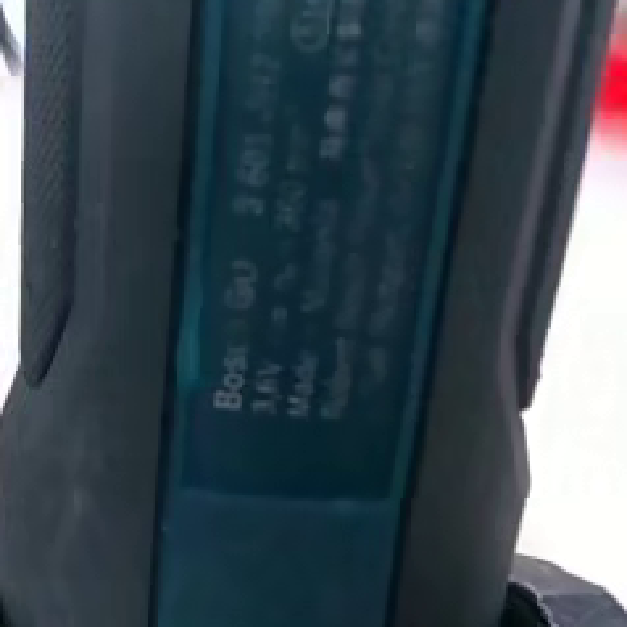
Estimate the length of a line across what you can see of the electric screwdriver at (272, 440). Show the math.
True size: about 3.4 cm
Edges: (1, 426), (524, 454)
Size in the image = sqrt((524 - 1)^2 + (454 - 426)^2) = 524 px
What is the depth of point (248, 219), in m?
0.057
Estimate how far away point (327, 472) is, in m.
0.060
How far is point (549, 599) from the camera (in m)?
0.072
